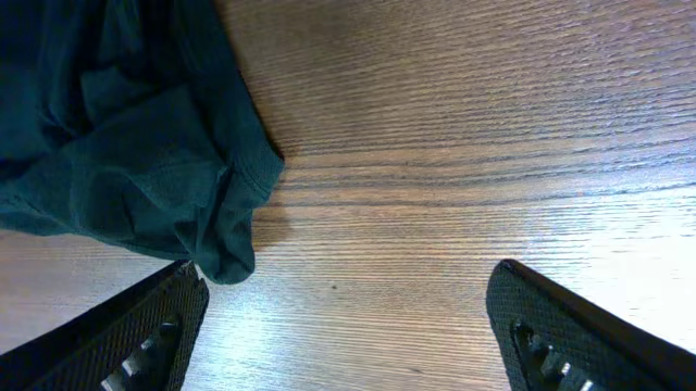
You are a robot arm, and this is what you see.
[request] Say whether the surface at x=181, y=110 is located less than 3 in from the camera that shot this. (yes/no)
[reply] No
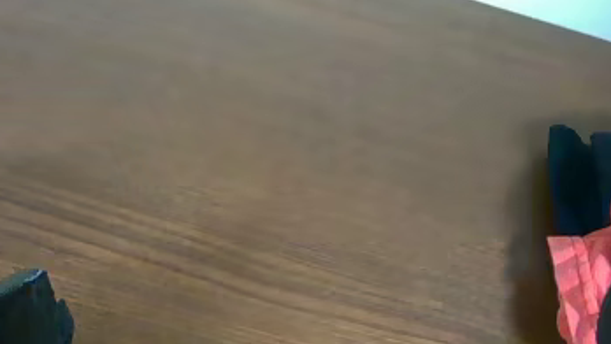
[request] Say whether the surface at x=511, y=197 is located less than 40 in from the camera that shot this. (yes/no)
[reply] Yes
